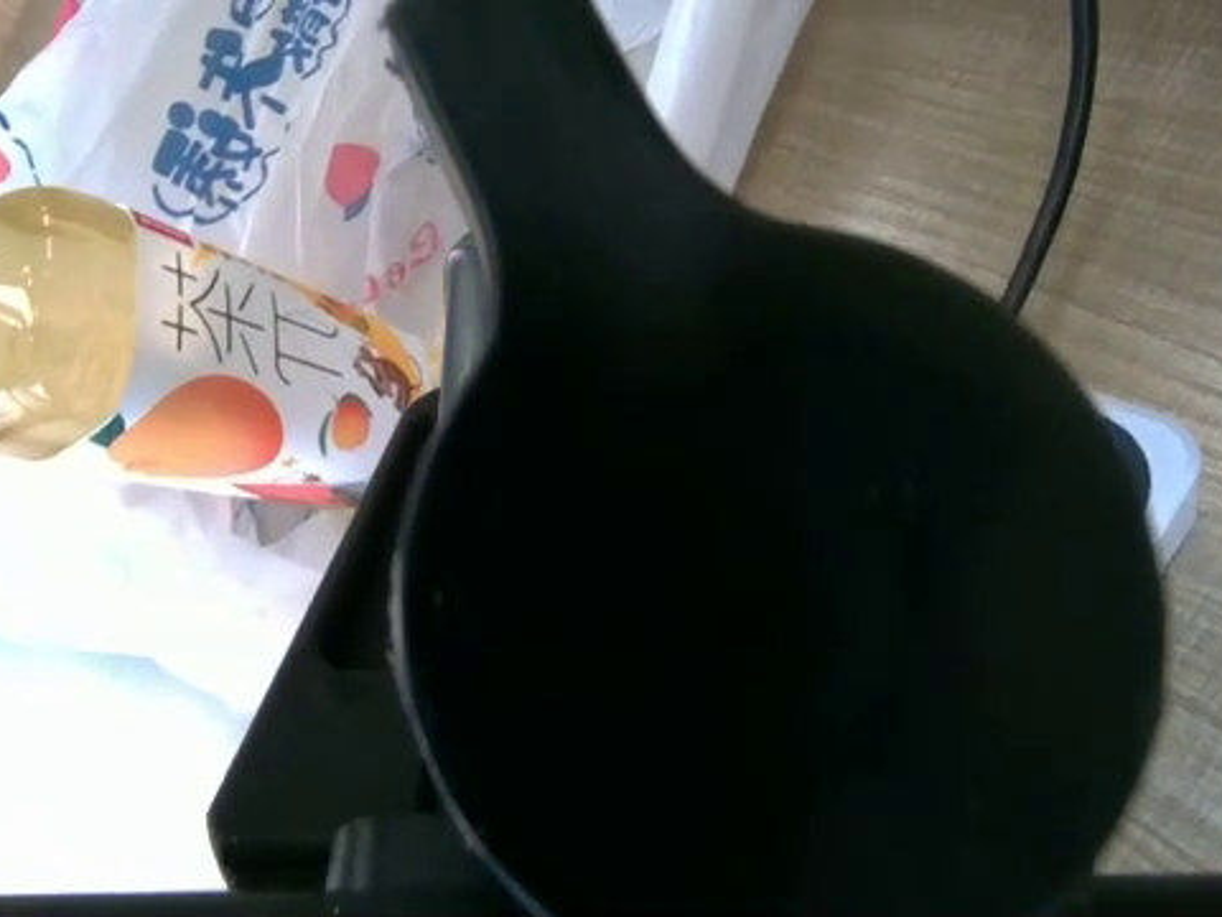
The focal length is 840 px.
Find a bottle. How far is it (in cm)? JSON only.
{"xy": [77, 329], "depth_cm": 19.2}
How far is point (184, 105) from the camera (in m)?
0.281
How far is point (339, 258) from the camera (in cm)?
33.5
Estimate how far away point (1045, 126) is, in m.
0.214
